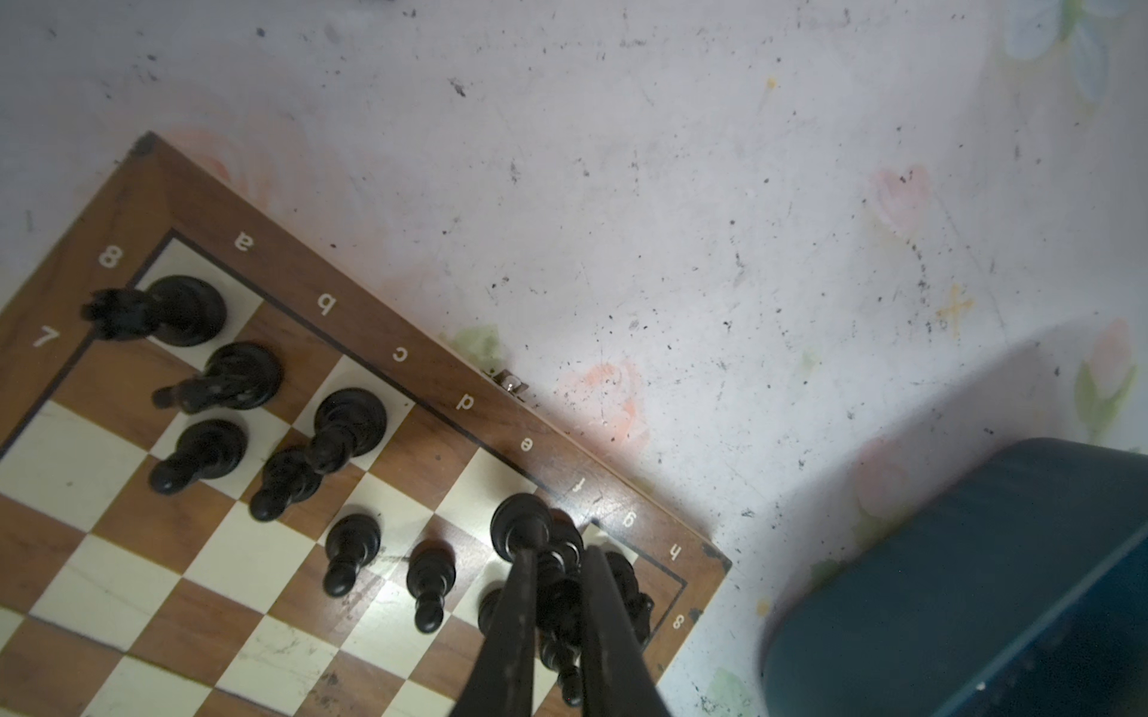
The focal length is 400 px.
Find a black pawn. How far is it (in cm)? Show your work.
Pixel: (213, 441)
Opposite edges: (186, 428), (204, 479)
Size in pixels = sqrt((204 - 186)**2 + (479 - 428)**2) = 54 px
Actual size ~ 1.4 cm
Distance from the camera = focal length * actual size / size in pixels = 400 * 1.4 / 54 = 10.4 cm
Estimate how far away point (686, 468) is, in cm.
17.8
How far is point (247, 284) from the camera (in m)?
0.115
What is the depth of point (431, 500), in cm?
13.5
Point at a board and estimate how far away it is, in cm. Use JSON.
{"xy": [169, 610], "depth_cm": 11.9}
